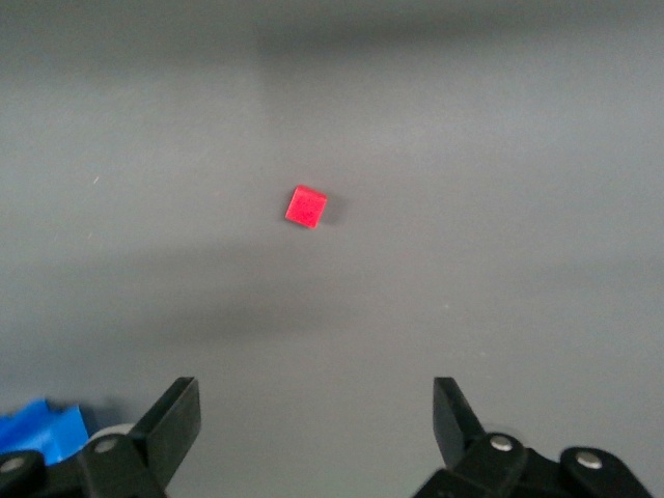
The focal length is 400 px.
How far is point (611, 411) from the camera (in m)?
0.551
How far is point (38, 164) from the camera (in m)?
0.462
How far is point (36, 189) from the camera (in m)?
0.469
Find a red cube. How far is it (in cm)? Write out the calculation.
Location: (307, 202)
Endpoints: (300, 223), (313, 190)
Size in pixels = √((313 − 300)² + (223 − 190)²) = 35 px
Real size ≈ 4.0 cm
Depth = focal length × real size / size in pixels = 400 × 4.0 / 35 = 45.7 cm
